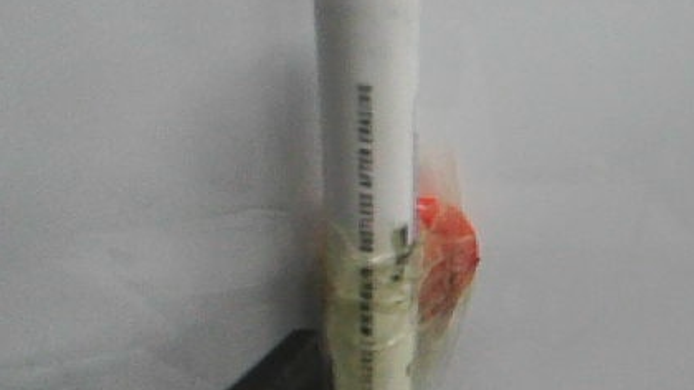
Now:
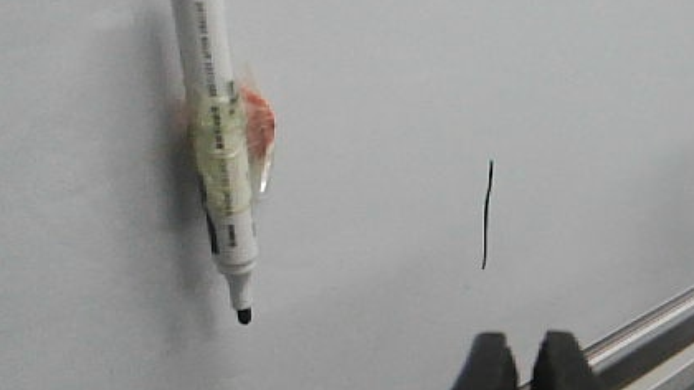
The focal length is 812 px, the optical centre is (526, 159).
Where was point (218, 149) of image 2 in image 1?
[364, 335]
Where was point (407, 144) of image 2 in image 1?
[686, 283]
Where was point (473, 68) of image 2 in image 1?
out of view
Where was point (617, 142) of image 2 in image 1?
out of view
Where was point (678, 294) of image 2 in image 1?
out of view
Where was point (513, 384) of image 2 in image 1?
on the gripper
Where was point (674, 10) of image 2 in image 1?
out of view
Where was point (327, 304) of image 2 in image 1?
out of view
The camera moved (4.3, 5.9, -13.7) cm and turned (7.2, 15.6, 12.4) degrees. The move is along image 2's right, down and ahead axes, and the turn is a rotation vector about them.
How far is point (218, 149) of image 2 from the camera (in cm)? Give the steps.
Match in image 1: (364, 335)
Lens distortion: small
With the camera's turn undone = (364, 335) rotated by (-7.2, -15.6, -12.4) degrees = (165, 529)
Shift in y = 529 - 149 = 380 px
Pixels from centre = 529 - 159 = 370 px
Depth = (focal length * move down - pixels from centre * move ahead) / shift = (812 * 5.9 - 370 * (-13.7)) / 380 = (4790.8 - (-5069)) / 380 = 9859.8 / 380 = 25.9 cm
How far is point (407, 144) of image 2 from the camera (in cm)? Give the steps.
Match in image 1: (686, 283)
Lens distortion: small
With the camera's turn undone = (686, 283) rotated by (-7.2, -15.6, -12.4) degrees = (499, 372)
Shift in y = 372 - 144 = 228 px
Pixels from centre = 372 - 159 = 213 px
Depth = (focal length * move down - pixels from centre * move ahead) / shift = (812 * 5.9 - 213 * (-13.7)) / 228 = (4790.8 - (-2918.1)) / 228 = 7708.9 / 228 = 33.8 cm
